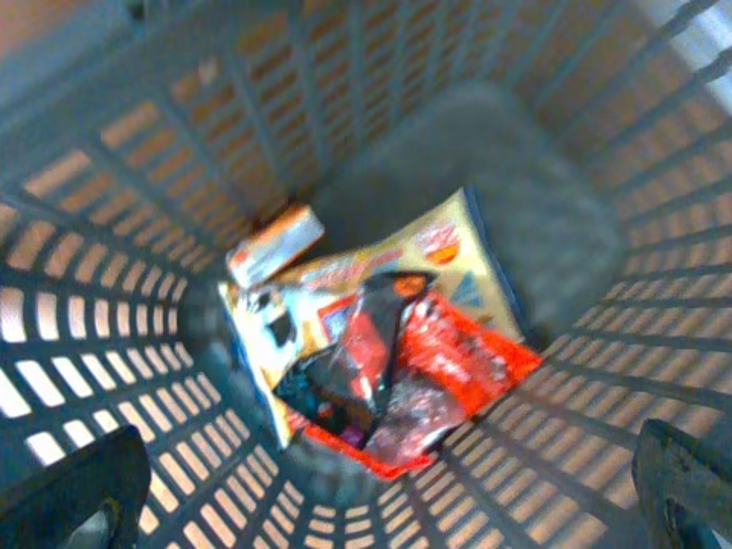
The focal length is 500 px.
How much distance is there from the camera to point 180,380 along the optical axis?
0.350m

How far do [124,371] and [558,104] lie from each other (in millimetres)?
372

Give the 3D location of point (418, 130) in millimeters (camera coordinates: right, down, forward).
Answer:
(46, -126, 430)

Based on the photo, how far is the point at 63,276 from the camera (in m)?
0.260

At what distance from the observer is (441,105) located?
1.419 feet

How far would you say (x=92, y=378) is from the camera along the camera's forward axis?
269 mm

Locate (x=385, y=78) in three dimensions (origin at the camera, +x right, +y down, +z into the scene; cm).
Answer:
(1.3, -13.3, 33.5)

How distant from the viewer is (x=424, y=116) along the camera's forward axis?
1.410 feet

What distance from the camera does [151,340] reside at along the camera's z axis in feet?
1.137

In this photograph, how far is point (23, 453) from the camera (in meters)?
0.205

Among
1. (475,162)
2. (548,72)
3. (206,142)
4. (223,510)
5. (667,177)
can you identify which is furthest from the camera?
(475,162)

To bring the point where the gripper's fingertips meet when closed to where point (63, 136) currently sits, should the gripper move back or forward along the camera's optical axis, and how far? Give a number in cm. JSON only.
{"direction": "forward", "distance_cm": 10.8}

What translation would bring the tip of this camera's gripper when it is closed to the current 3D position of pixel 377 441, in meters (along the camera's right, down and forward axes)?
(0.004, 0.086, 0.262)

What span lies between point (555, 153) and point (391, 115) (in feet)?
0.504

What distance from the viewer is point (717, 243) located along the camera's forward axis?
0.311 m

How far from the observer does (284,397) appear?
367mm

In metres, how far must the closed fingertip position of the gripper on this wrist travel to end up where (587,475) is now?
0.191

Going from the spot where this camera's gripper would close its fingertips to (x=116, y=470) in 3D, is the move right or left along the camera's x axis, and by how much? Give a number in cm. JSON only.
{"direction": "left", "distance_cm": 4.8}

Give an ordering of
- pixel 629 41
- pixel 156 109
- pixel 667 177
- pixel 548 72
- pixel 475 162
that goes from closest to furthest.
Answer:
pixel 156 109 → pixel 629 41 → pixel 667 177 → pixel 548 72 → pixel 475 162

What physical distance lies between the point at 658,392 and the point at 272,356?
0.834 feet

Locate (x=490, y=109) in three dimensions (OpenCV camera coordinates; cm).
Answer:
(11.1, -14.8, 43.6)

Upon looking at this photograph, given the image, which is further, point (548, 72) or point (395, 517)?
point (548, 72)

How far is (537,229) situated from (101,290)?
13.07 inches

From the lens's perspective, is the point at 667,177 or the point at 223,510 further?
the point at 667,177

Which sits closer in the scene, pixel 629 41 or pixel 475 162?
pixel 629 41

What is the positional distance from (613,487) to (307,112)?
0.864ft

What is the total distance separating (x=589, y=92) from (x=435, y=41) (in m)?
0.129
